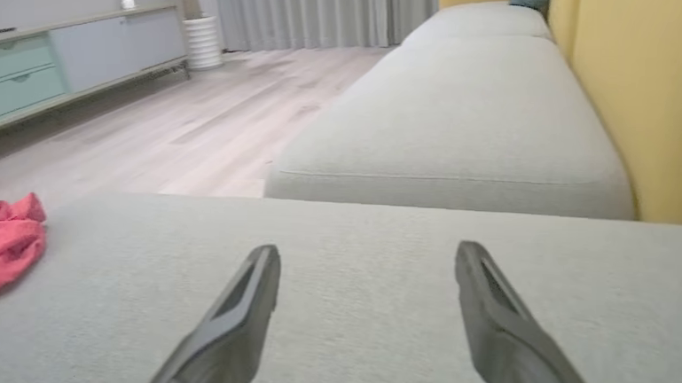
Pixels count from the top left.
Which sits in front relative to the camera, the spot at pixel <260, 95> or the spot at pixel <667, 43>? spot at pixel <667, 43>
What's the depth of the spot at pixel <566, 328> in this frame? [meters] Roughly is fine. 0.3
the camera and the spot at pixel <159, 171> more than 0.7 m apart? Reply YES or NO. YES
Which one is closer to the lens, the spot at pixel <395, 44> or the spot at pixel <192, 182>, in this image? spot at pixel <192, 182>
